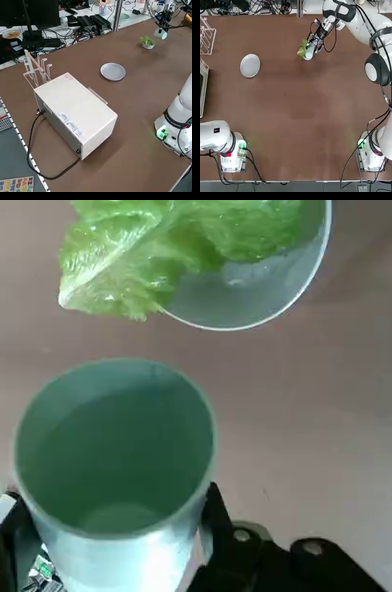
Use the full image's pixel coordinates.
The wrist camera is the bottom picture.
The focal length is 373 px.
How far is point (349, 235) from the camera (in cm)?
19.2
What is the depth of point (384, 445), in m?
0.247
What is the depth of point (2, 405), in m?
0.588
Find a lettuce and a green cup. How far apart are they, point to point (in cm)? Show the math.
Lettuce: pixel (163, 215), depth ≈ 18.9 cm
Green cup: pixel (114, 448), depth ≈ 15.6 cm
Offset in the image plane ≈ 11.4 cm
Depth offset = 18.9 - 15.6 = 3.3 cm
Total distance = √(offset in the image plane² + depth offset²) = √(11.4² + 3.3²) = 11.9 cm
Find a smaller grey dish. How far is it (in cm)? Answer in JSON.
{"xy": [249, 290], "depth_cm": 21.2}
